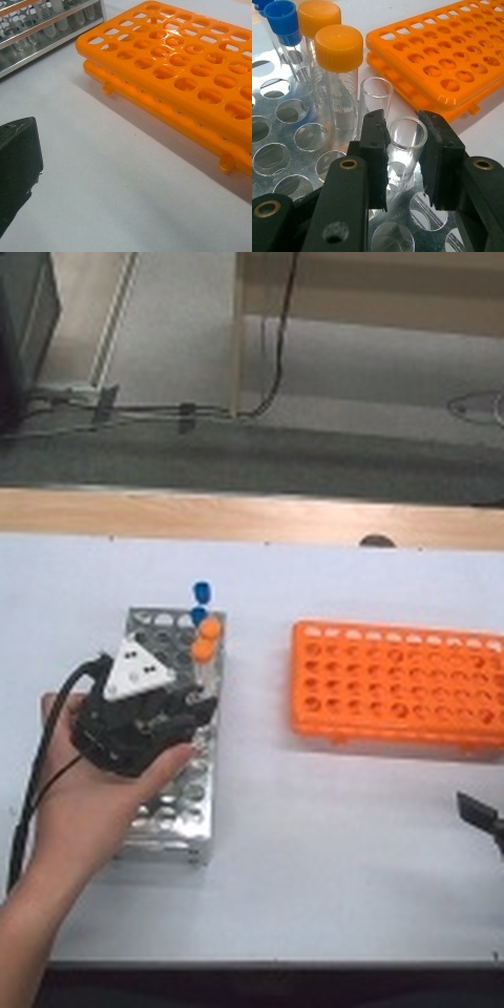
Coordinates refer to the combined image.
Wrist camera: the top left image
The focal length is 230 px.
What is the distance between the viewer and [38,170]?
0.276 ft

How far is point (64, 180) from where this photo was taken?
19.2cm

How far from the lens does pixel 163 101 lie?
7.22 inches

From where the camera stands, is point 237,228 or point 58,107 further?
point 58,107

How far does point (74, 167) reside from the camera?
0.199 metres

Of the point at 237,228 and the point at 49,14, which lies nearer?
the point at 237,228

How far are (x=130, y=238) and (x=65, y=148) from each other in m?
0.099

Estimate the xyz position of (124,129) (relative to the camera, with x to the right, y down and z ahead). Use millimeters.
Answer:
(-1, 3, 220)

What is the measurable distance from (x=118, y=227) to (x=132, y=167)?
4.9cm

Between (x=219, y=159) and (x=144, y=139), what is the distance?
68 millimetres

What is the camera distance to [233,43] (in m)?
0.209

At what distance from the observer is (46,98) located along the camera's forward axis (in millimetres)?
260

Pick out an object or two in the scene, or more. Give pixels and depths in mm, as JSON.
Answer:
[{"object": "orange rack", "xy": [230, 79], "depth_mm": 180}]

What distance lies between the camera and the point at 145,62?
0.206 metres

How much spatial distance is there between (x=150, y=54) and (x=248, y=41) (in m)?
0.093

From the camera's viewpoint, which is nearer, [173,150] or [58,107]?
[173,150]

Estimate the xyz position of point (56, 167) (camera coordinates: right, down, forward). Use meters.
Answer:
(-0.060, 0.036, 0.201)

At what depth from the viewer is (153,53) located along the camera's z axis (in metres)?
0.216
